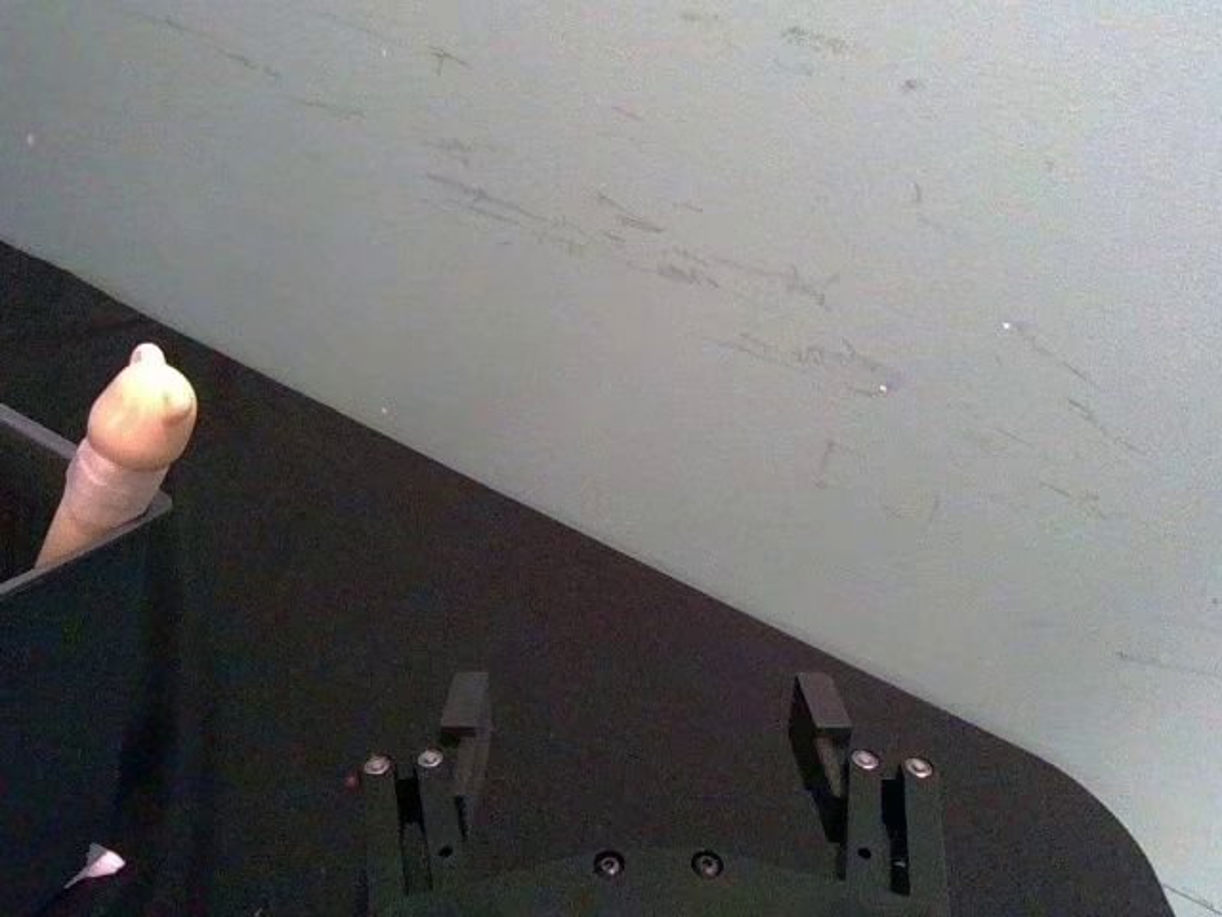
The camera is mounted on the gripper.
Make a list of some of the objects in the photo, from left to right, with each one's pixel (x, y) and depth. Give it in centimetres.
- black box: [73, 667]; 16.0 cm
- small white object: [100, 862]; 21.7 cm
- beige rubber doll: [146, 417]; 14.3 cm
- small white object: [147, 352]; 14.6 cm

